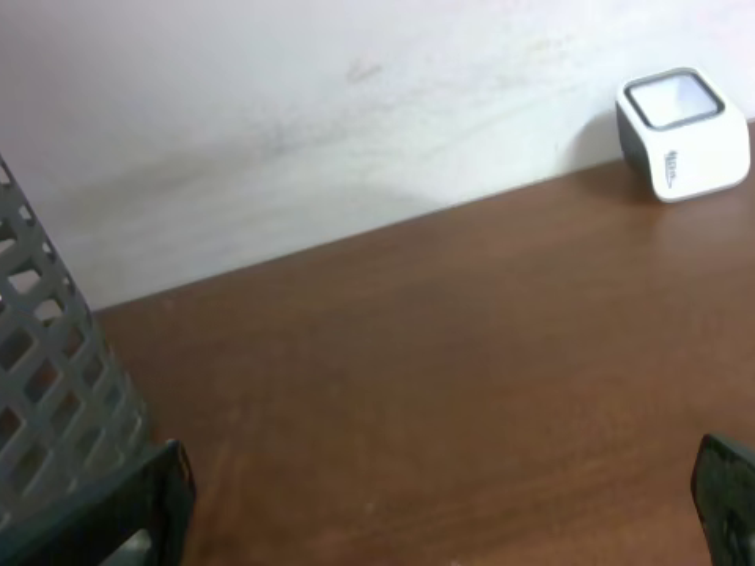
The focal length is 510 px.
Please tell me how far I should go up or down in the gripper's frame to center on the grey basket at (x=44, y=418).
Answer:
It's 0.105 metres down.
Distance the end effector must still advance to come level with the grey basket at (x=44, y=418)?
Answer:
About 0.132 metres, forward only.
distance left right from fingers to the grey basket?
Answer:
0.207 metres left, roughly.
